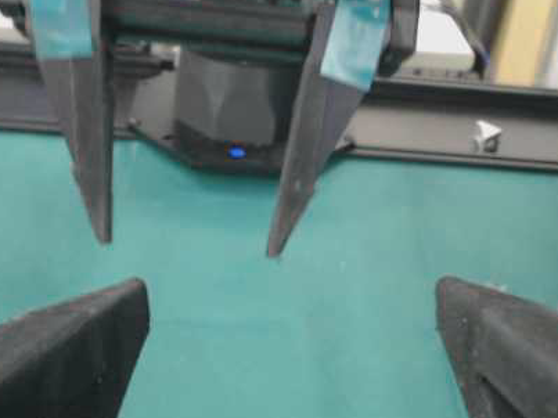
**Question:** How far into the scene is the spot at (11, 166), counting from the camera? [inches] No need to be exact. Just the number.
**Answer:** 28

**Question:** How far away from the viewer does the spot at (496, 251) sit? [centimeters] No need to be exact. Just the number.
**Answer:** 70

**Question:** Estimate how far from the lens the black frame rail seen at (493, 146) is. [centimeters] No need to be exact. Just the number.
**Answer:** 82

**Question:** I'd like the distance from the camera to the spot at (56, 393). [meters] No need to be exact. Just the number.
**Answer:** 0.11

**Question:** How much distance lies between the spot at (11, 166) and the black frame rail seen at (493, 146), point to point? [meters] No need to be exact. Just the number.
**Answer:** 0.42

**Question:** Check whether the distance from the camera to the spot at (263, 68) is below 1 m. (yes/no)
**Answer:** Yes

